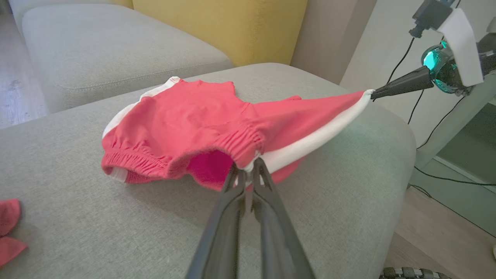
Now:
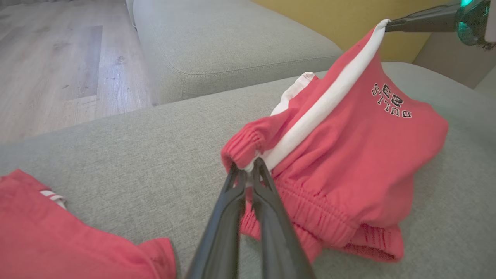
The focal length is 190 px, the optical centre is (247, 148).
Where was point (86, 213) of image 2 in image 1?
out of view
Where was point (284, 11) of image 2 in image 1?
[181, 25]
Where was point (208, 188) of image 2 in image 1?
[57, 165]
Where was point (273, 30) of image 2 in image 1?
[161, 43]
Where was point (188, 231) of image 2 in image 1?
[36, 192]
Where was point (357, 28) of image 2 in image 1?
[235, 38]
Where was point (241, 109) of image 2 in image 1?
[104, 110]
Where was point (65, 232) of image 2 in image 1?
out of view
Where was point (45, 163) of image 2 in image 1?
out of view
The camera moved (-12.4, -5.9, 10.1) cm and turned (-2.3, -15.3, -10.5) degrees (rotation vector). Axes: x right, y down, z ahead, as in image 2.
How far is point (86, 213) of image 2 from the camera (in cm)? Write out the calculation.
Same point in image 1: out of view, so can't triangulate
Estimated depth ≈ 14.1 cm
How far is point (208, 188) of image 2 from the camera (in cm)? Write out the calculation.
Same point in image 1: (57, 165)
Lens distortion: too large to triangulate
Estimated depth ≈ 16.1 cm
